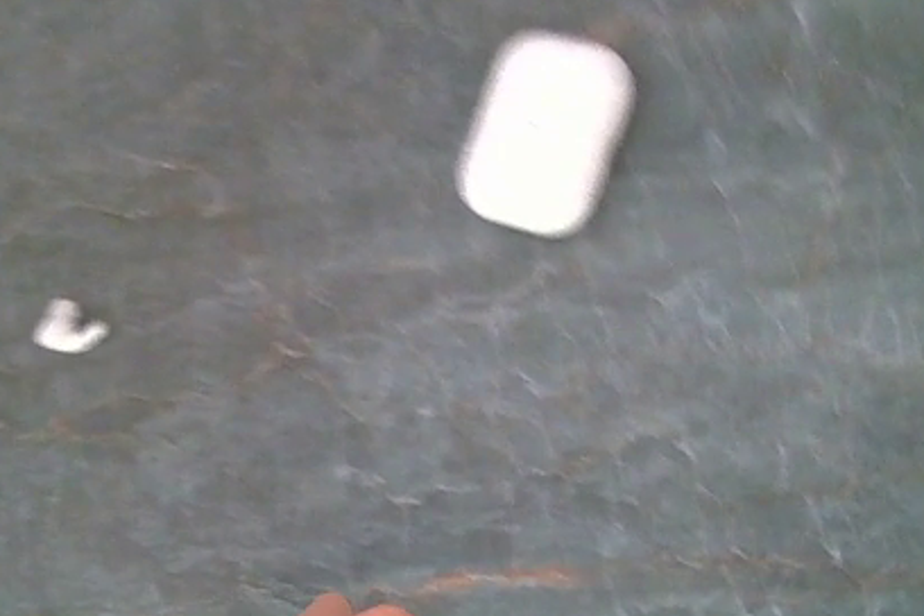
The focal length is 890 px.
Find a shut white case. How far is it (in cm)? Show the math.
Position in the image: (546, 130)
Opposite edges: (513, 227), (579, 37)
Size in the image = sqrt((579 - 513)**2 + (227 - 37)**2) = 201 px
Actual size ~ 6.0 cm
Depth = focal length * actual size / size in the image = 890 * 6.0 / 201 = 26.6 cm
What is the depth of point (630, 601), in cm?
26.4
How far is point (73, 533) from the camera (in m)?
0.383
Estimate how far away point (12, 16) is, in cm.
42.9
